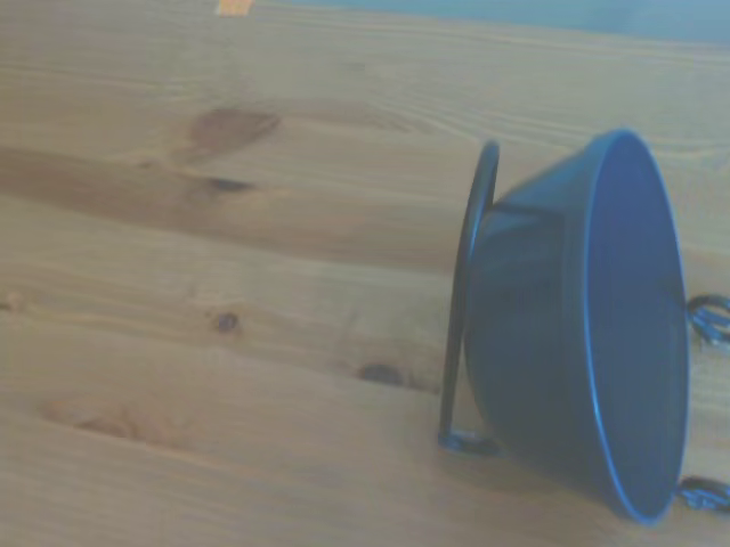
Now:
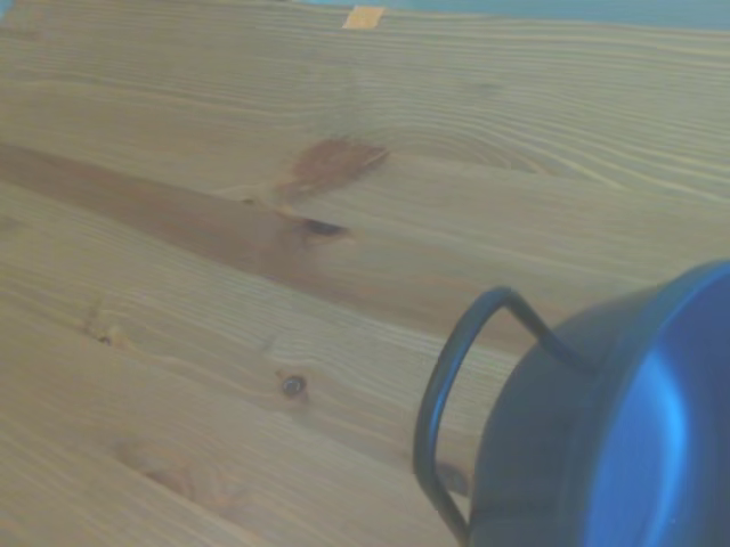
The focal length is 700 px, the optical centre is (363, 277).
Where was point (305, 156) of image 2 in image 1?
[197, 124]
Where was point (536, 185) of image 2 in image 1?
[416, 140]
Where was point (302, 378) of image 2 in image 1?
[233, 315]
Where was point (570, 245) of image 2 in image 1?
[452, 185]
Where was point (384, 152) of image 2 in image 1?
[277, 118]
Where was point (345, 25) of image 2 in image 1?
[217, 11]
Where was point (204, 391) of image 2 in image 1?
[130, 340]
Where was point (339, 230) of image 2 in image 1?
[245, 186]
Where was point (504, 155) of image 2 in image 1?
[385, 118]
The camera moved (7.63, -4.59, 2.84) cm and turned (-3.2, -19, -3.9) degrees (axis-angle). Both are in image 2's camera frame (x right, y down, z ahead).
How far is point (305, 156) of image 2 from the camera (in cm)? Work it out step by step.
Same point in image 1: (197, 124)
Lens distortion: small
Without the rotation = (197, 124) rotated by (3.2, 19, 3.9) degrees = (444, 83)
Shift in x = 444 − 305 = 139 px
Pixels from centre = 444 − 363 = 81 px
Depth = (focal length × move right − pixels from centre × move ahead) / shift = (700 × 7.63 − 81 × 2.84) / 139 = (5341 − 230.04) / 139 = 5110.96 / 139 = 36.8 cm
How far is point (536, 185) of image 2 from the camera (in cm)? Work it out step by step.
Same point in image 1: (416, 140)
Lens distortion: small
Without the rotation = (416, 140) rotated by (3.2, 19, 3.9) degrees = (679, 97)
Shift in x = 679 − 536 = 143 px
Pixels from centre = 679 − 363 = 316 px
Depth = (focal length × move right − pixels from centre × move ahead) / shift = (700 × 7.63 − 316 × 2.84) / 143 = (5341 − 897.44) / 143 = 4443.56 / 143 = 31.1 cm
